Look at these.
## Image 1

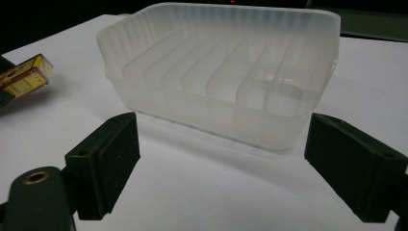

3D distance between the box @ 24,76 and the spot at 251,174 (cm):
29.3
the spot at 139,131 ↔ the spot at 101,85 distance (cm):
13.1
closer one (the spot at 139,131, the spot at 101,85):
spot at 139,131
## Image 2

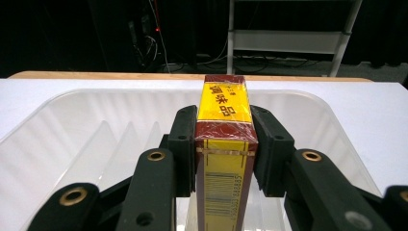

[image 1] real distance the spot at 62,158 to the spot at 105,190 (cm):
19.0
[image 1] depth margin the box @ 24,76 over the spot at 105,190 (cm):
19.2
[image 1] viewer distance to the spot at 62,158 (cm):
21.7
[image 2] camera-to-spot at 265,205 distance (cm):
19.0
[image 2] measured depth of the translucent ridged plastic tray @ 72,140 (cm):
20.4
